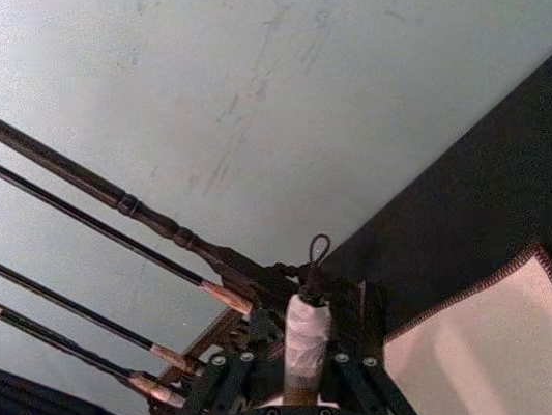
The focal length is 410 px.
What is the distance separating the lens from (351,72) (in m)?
0.334

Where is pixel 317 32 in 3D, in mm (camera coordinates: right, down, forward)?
(33, -139, 318)

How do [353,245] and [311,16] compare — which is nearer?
[311,16]

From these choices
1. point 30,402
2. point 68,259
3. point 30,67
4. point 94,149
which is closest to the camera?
point 30,67

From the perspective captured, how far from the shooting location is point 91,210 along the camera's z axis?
1.704 ft

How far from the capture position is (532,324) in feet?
0.650

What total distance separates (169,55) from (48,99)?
153 mm

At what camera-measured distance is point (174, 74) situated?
0.367 metres

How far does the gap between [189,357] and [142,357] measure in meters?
0.481

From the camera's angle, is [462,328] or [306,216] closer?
[462,328]

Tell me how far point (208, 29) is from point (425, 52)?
0.176 meters

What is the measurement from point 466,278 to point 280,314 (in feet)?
0.393

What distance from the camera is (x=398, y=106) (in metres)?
0.346

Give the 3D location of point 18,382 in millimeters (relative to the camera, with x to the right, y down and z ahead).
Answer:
(-598, 405, 946)

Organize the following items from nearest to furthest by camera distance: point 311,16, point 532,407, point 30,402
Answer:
point 532,407 → point 311,16 → point 30,402

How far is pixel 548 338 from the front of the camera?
188 mm

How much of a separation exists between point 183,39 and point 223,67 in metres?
0.040

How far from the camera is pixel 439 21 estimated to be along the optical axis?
296 mm

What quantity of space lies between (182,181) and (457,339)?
1.044 ft

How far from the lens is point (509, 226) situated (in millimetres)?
245

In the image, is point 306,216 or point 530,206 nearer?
point 530,206

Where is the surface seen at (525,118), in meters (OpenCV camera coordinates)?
(0.172, -0.061, 0.279)

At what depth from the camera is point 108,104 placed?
1.321 feet
